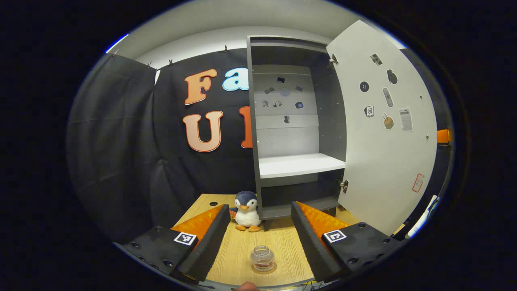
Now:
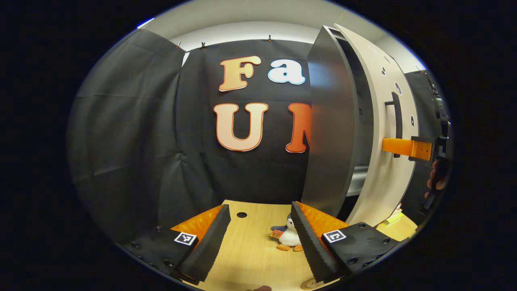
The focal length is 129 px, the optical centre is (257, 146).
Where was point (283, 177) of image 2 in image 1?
[244, 170]
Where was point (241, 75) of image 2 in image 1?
[201, 88]
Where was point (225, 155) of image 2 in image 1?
[197, 157]
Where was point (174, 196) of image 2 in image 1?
[162, 194]
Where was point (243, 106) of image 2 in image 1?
[204, 115]
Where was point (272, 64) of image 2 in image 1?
[226, 74]
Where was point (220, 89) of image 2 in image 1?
[186, 103]
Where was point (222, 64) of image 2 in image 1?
[186, 80]
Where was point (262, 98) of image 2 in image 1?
[218, 106]
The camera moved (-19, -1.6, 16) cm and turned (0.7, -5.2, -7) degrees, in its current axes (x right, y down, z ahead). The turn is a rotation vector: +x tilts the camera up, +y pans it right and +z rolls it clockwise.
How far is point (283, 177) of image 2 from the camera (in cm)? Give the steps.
Same point in image 1: (244, 170)
Lens distortion: too large to triangulate
Depth by eye: about 73.9 cm
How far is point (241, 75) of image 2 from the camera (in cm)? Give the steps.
Same point in image 1: (201, 88)
Lens distortion: too large to triangulate
Depth by eye: about 73.0 cm
